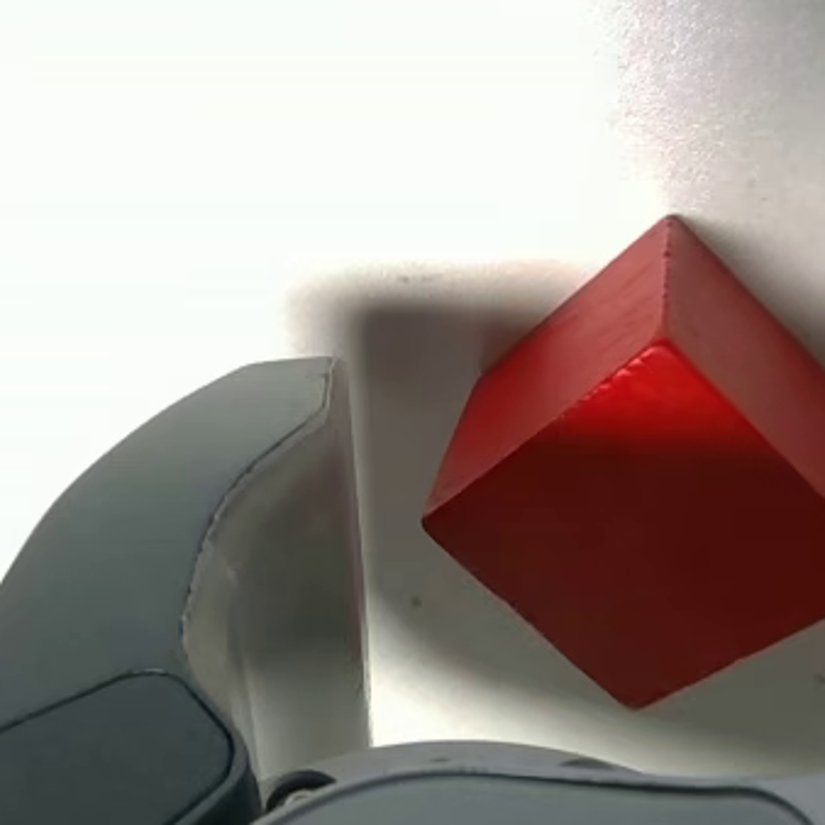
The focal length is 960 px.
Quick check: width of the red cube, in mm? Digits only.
52

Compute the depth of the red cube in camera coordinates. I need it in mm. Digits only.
111

